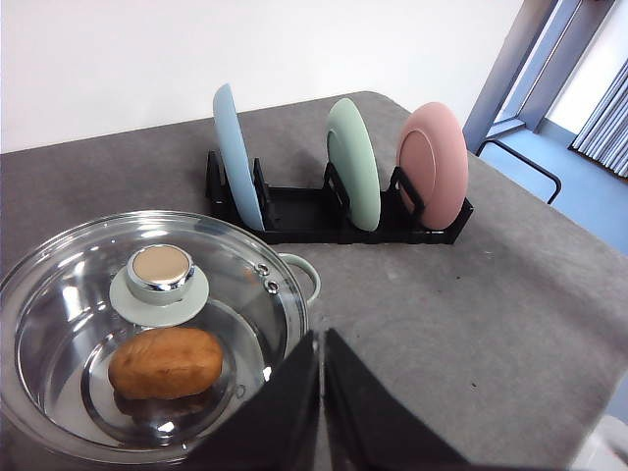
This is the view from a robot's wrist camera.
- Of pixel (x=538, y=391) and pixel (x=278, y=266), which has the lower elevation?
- pixel (x=538, y=391)
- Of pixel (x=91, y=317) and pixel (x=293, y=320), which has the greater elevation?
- pixel (x=293, y=320)
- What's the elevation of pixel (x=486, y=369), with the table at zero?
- 0.000 m
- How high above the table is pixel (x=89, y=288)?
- 0.098 m
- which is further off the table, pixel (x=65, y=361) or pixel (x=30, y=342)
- pixel (x=30, y=342)
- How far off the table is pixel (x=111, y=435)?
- 0.038 m
